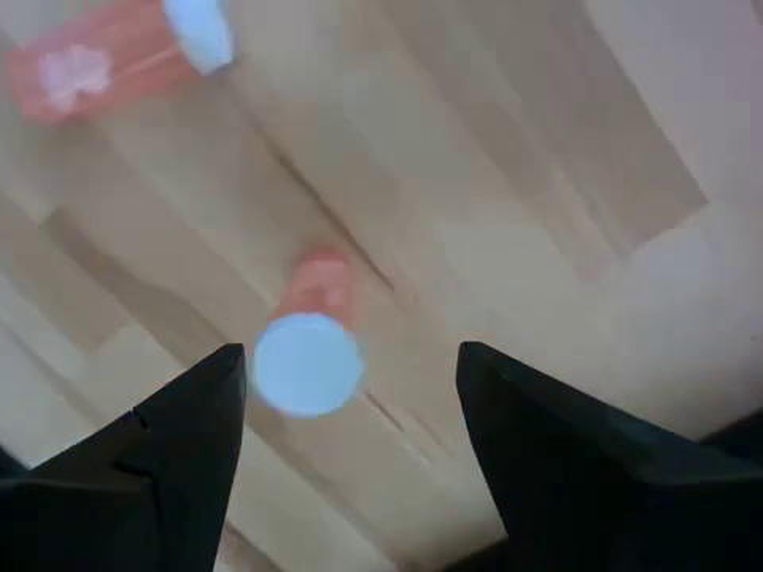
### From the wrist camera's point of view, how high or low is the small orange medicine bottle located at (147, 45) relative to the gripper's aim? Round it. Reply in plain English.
Relative to where the jaws point in the wrist view, the small orange medicine bottle located at (147, 45) is 7 centimeters up.

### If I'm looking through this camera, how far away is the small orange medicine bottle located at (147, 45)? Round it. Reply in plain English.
From the lens, the small orange medicine bottle located at (147, 45) is about 16 centimeters away.

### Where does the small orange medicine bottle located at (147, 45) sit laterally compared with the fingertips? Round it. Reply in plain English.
For the fingers to line up with the small orange medicine bottle located at (147, 45), the hand should shift 6 centimeters to the left.

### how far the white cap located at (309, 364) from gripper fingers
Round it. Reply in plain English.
From the end effector fingertips to the white cap located at (309, 364) it is 2 centimeters.

